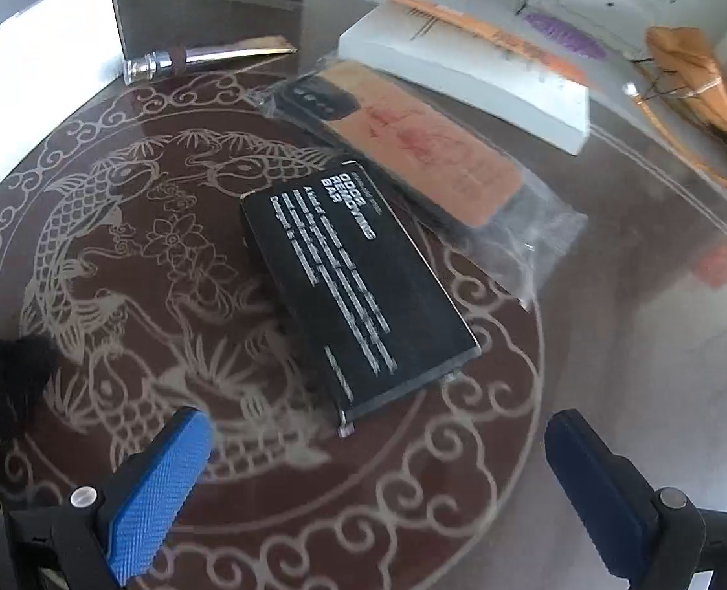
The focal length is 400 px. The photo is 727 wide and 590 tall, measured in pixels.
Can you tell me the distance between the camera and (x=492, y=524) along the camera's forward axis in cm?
14.6

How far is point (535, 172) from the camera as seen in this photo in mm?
252

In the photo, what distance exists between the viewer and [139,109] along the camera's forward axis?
23.3 centimetres

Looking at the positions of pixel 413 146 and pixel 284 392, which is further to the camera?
pixel 413 146

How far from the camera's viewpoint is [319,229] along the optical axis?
176mm

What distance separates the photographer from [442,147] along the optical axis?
227 millimetres

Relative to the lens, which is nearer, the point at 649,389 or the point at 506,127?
the point at 649,389

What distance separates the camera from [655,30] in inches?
46.97

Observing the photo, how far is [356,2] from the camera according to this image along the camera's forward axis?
349 mm

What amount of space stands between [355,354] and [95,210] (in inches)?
6.79

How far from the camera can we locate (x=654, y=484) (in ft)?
0.519

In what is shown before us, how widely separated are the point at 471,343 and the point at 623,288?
134mm

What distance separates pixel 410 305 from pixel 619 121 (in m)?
0.338

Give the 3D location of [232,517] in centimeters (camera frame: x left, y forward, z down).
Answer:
(5.3, 13.6, 8.8)

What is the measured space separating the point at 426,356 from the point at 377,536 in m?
0.077

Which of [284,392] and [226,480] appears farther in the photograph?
[284,392]

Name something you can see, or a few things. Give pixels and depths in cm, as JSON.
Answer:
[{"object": "metal-tipped bottle", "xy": [201, 57], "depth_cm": 24.7}, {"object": "flat white box", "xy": [467, 66], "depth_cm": 26.4}]

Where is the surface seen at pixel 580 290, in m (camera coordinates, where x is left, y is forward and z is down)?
(-0.126, 0.209, -0.003)
